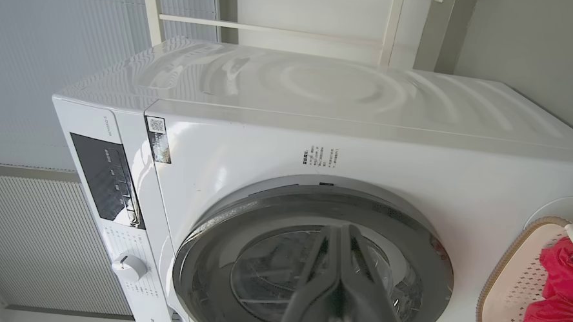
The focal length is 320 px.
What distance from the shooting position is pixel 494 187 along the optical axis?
40.7cm

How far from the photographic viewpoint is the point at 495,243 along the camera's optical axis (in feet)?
1.494

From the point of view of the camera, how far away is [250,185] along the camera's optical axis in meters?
0.454

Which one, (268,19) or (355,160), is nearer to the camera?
(355,160)

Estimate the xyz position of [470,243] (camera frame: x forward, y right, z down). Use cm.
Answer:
(46.1, 28.9, 13.1)

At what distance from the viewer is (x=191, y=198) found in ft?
1.584

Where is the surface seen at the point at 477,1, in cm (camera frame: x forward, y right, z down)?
(88.1, 55.3, -46.9)

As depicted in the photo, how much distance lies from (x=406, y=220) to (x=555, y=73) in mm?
469

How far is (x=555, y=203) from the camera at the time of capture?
406 millimetres

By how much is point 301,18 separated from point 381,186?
84.0 cm

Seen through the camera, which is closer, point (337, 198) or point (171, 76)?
point (337, 198)

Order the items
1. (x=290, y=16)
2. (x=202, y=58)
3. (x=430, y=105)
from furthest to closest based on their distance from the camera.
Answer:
(x=290, y=16), (x=202, y=58), (x=430, y=105)

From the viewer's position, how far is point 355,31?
1.085 meters

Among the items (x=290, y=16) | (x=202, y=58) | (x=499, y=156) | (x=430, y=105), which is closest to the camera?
(x=499, y=156)

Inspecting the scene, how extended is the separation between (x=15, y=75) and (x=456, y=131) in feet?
4.876

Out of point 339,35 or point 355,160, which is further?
point 339,35

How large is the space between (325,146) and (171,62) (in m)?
0.359

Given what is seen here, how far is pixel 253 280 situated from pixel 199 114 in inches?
12.50

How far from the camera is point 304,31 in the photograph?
110.4cm

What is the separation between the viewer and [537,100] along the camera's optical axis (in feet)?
1.956

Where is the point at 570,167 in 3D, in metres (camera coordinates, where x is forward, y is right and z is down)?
(0.378, 0.382, 0.007)

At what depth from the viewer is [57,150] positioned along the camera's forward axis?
1.406 m

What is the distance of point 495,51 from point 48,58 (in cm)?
144.3
